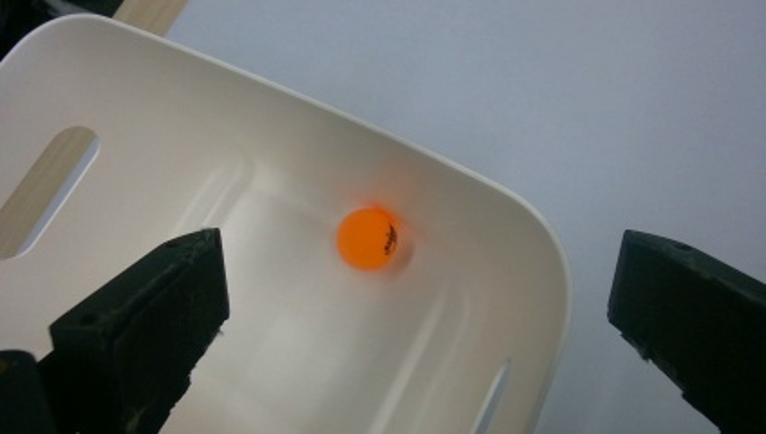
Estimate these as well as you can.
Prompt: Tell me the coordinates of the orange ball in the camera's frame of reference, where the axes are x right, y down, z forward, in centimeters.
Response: (-0.9, 1.4, 25.1)

